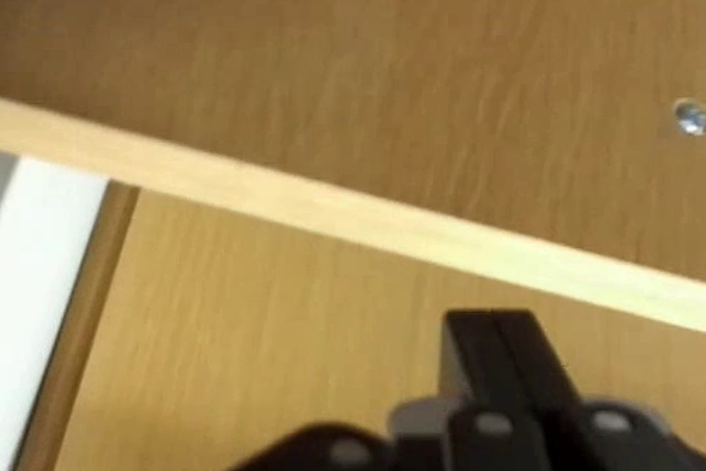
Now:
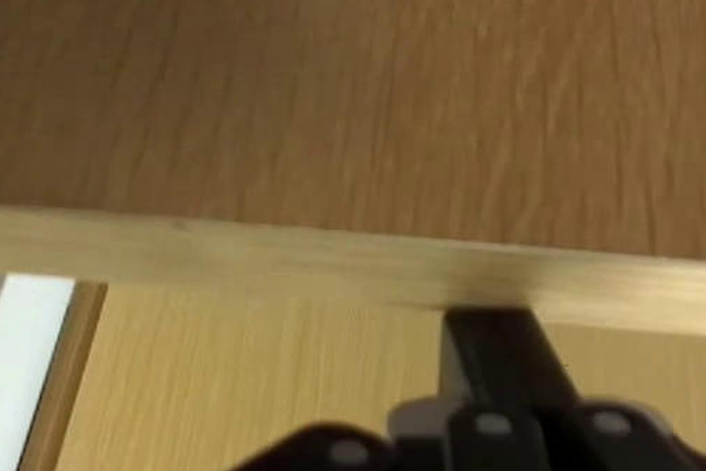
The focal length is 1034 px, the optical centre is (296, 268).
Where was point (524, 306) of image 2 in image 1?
moved
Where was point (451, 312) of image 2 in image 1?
on the gripper
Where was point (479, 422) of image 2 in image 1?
on the gripper
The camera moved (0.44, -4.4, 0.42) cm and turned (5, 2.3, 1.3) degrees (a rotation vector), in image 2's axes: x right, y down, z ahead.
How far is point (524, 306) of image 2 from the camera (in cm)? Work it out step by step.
In image 1: it moved, so can't triangulate
Depth by eye ~ 16.6 cm
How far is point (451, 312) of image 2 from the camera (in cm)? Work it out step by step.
In image 1: it moves with the camera, so can't triangulate
Depth by eye ~ 16.7 cm
